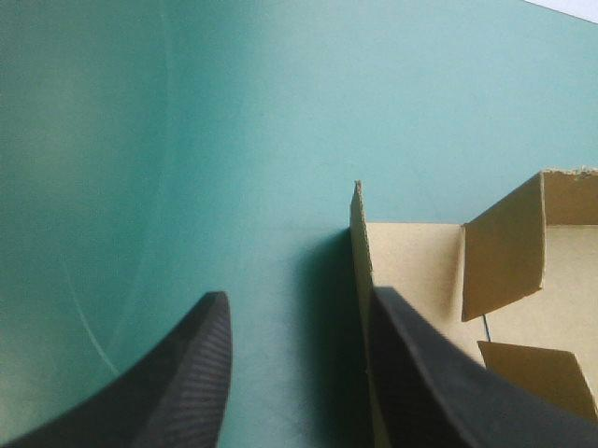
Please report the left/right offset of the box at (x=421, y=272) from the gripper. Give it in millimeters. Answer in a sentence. Lining my fingers up with the box at (x=421, y=272) takes a sideways move of 103 millimetres right.
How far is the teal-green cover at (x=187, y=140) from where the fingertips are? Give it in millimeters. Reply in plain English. Distance from the fingertips to the teal-green cover at (x=187, y=140): 288 millimetres.
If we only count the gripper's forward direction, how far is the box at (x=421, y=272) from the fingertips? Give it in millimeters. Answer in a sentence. Moving straight along its axis, the tool tip reaches the level of the box at (x=421, y=272) after 230 millimetres.
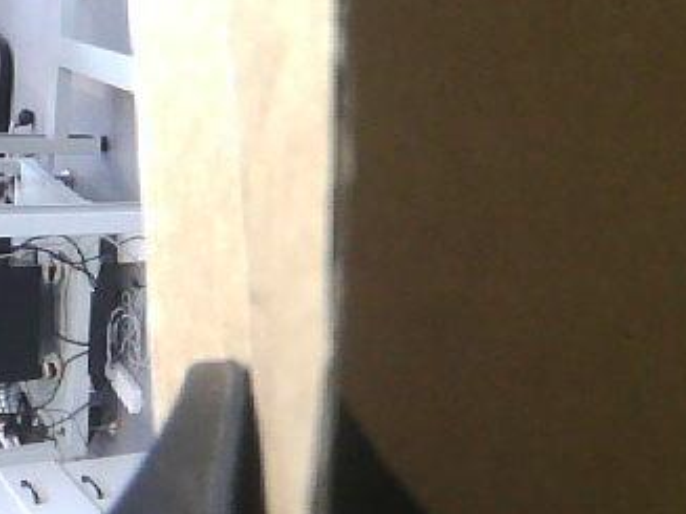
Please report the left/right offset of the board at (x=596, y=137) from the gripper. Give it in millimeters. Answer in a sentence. Lining my fingers up with the board at (x=596, y=137) takes a sideways move of 30 millimetres right.
